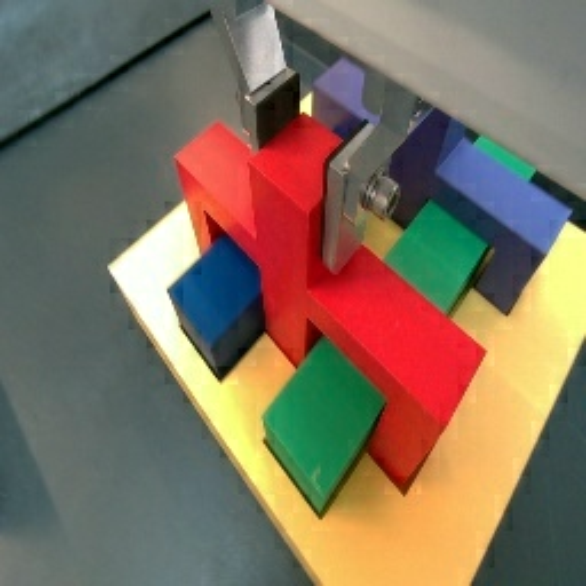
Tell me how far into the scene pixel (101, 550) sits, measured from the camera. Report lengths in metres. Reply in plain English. 0.209 m from the camera.
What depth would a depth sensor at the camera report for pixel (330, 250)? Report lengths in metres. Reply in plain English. Roughly 0.141 m.
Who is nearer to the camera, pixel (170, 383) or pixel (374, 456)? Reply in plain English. It's pixel (374, 456).
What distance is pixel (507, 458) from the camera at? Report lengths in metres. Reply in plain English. The camera is 0.172 m from pixel (507, 458).
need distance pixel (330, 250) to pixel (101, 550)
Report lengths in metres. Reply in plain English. Close to 0.192 m.
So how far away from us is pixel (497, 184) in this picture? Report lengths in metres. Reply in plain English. Its depth is about 0.190 m.
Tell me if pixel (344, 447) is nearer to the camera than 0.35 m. yes
